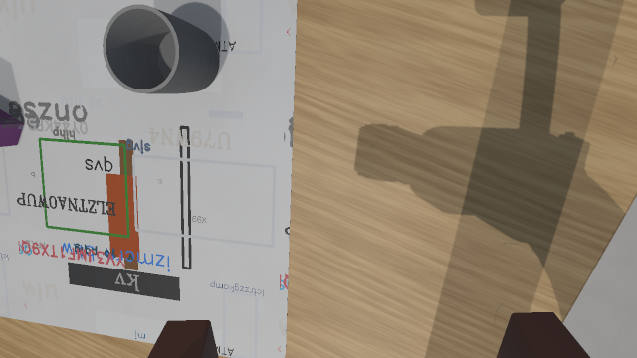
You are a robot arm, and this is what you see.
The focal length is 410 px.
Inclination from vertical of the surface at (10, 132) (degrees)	0°
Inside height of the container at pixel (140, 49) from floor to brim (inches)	2 inches
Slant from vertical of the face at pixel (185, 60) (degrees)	0°
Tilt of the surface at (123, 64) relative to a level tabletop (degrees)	90°
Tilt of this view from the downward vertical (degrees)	16°
